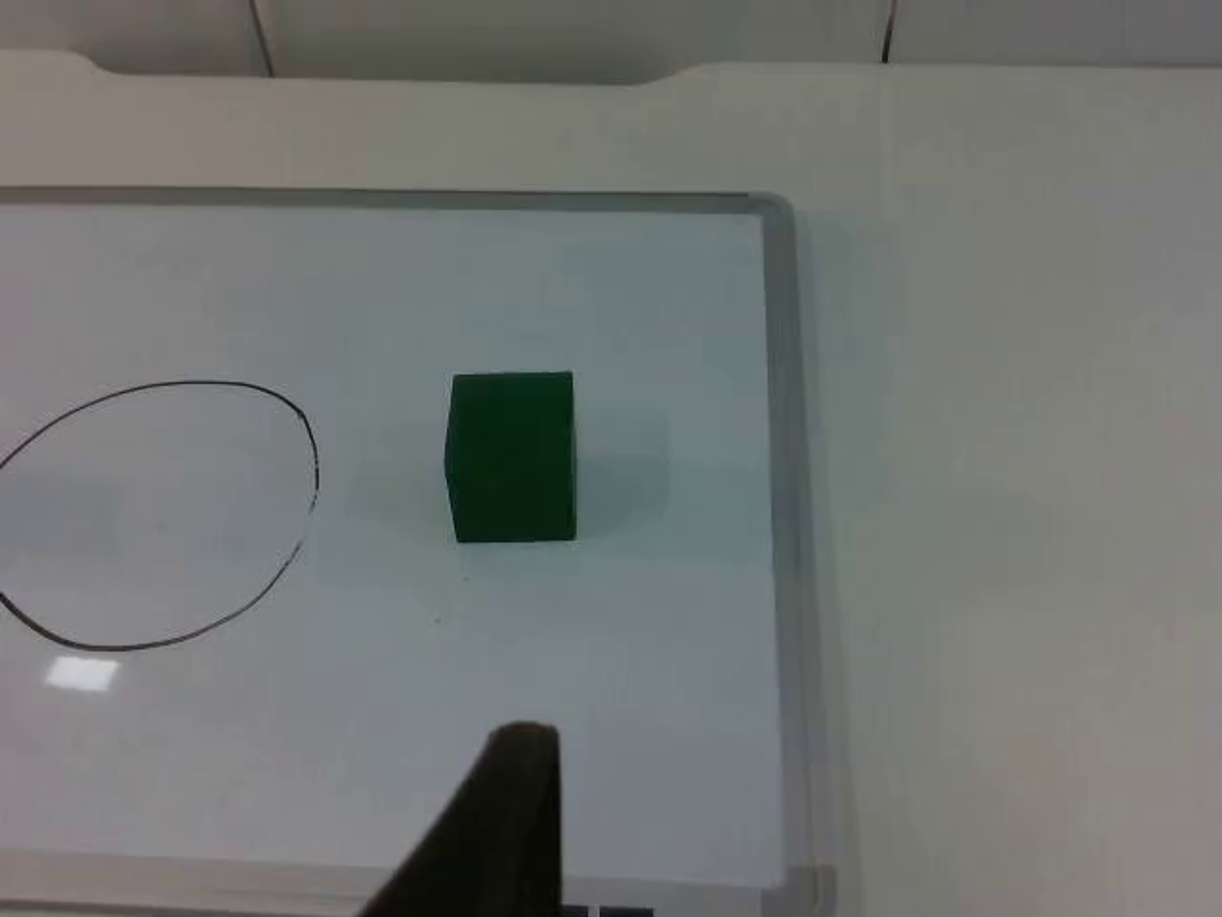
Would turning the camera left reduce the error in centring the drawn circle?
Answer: Yes
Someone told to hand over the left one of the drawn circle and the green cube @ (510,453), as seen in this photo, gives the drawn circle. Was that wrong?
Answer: No
